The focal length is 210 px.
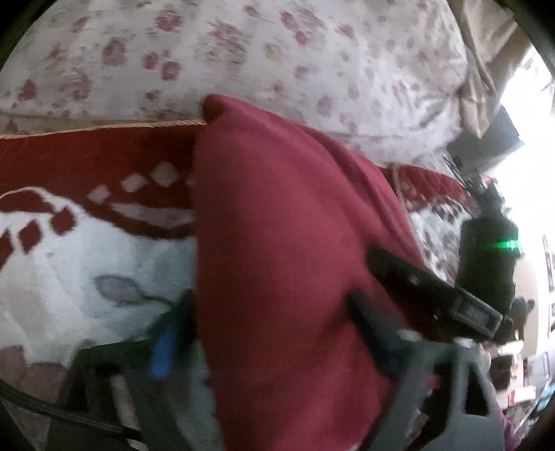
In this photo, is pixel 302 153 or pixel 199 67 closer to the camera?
pixel 302 153

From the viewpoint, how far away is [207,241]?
0.312ft

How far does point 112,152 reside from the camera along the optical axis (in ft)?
0.453

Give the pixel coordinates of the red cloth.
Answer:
[278,250]

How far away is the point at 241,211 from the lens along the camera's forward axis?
0.094 m

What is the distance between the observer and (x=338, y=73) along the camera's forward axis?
8.78 inches

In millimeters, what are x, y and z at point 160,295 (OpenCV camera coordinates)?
(-66, 37, 107)

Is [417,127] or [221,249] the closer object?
[221,249]

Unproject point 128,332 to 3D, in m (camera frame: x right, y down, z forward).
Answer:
(-0.080, 0.055, 0.086)

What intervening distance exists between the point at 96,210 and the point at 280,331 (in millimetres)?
141

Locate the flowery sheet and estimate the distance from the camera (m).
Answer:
(243, 52), 0.162 m

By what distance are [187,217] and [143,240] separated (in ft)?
0.120

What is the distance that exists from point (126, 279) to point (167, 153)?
0.119 metres

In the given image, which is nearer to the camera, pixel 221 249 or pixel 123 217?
pixel 221 249

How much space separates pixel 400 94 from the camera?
304 millimetres

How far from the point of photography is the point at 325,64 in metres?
0.208

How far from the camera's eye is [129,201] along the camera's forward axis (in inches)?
4.97

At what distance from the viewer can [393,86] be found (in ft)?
0.941

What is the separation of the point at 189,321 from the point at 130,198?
0.330 feet
